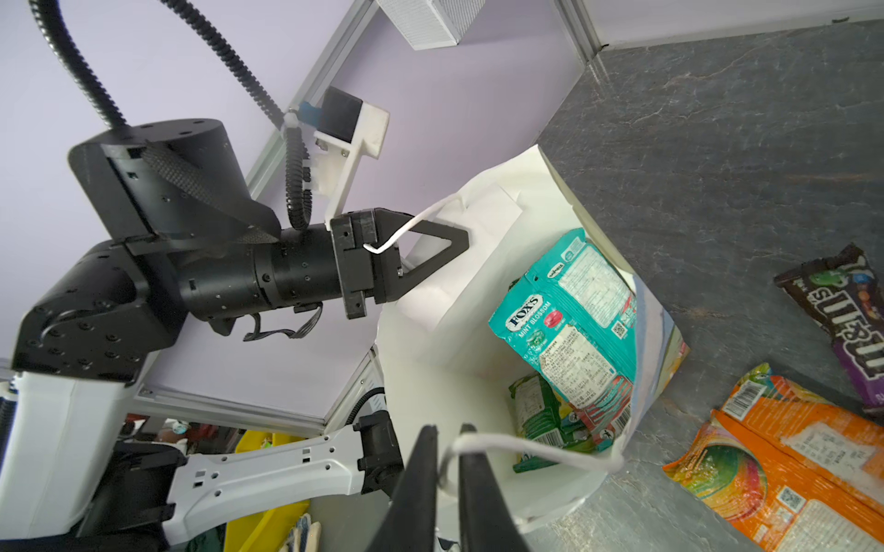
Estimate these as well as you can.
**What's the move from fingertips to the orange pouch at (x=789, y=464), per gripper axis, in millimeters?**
right by 263, down by 143 and forward by 89

